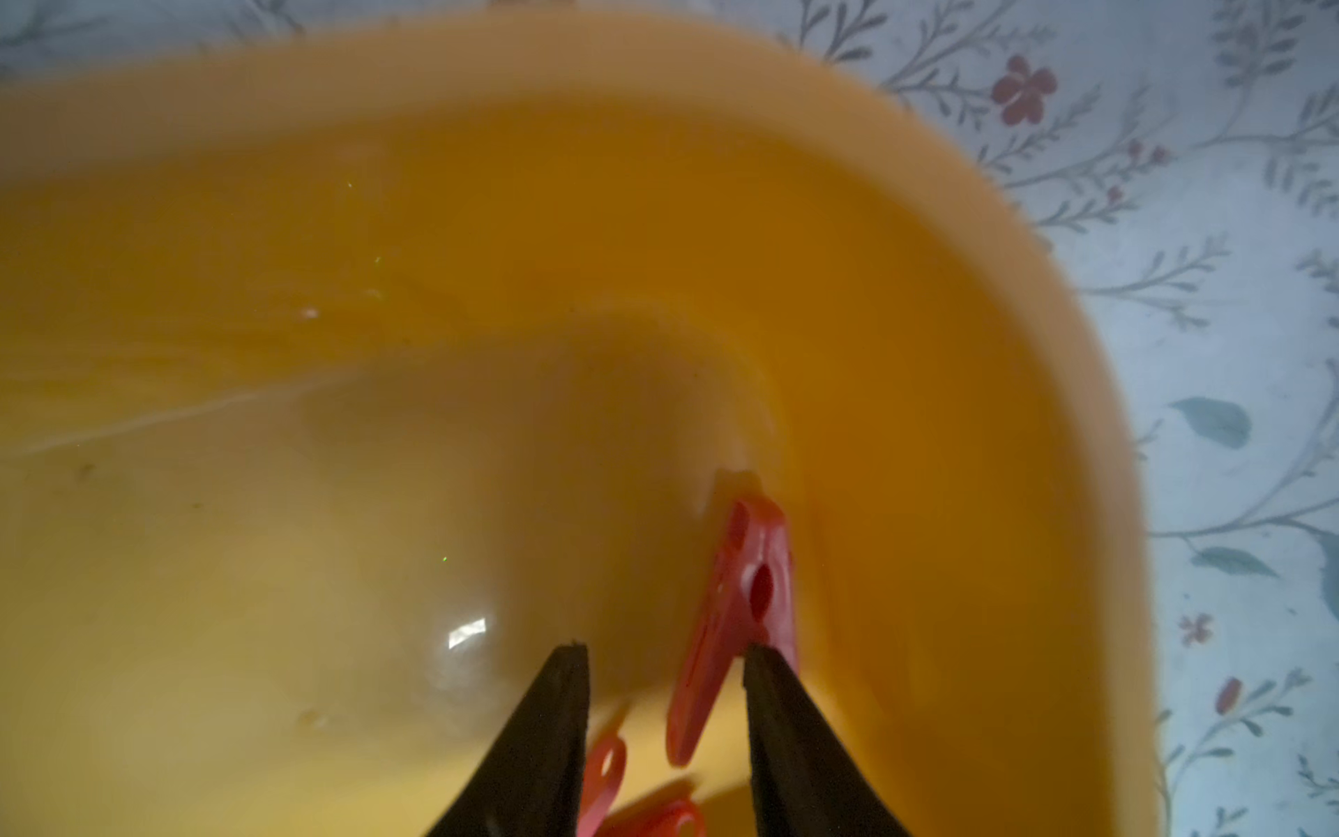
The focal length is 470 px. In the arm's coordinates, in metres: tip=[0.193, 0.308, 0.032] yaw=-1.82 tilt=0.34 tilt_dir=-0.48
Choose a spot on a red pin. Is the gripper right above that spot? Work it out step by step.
Red pin: pixel (754, 572)
Where the gripper would land: (662, 641)
Gap right in the picture ≈ 0.019 m
Gap up in the picture ≈ 0.018 m
Picture right, in the arm's axes = (cos(yaw), sin(yaw)) = (cos(-1.82), sin(-1.82)) = (-0.247, -0.969)
Picture up, in the arm's axes = (-sin(yaw), cos(yaw)) = (0.969, -0.247)
Move = gap right × picture right + gap up × picture up = 0.019 × (-0.247, -0.969) + 0.018 × (0.969, -0.247) = (0.013, -0.023) m
Target = tip + move = (0.193, 0.308) + (0.013, -0.023) = (0.206, 0.285) m
Distance to move = √(0.013² + (-0.023)²) = 0.026 m
Lined up (within 0.02 m)? 0.026 ≥ 0.02, so no
